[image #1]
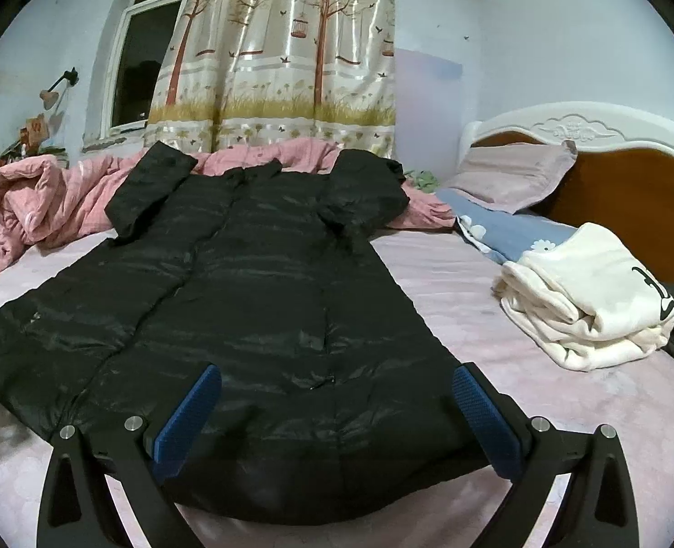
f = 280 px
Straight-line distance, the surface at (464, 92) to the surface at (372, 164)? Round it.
That's roughly 112 cm.

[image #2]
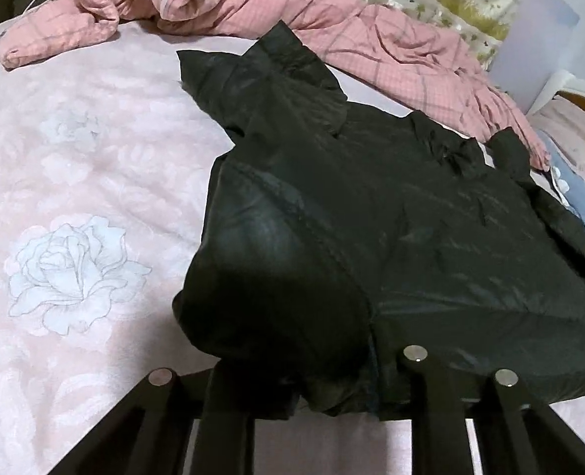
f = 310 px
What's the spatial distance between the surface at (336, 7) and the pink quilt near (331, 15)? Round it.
Approximately 3 cm.

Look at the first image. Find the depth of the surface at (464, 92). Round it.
Somewhere near 118 cm.

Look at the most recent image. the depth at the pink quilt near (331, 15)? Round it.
Around 57 cm.

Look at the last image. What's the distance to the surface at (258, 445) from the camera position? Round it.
11 cm or so.

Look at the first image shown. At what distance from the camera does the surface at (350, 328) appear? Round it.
Estimated at 24 cm.

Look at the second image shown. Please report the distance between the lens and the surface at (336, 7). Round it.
That's 57 cm.

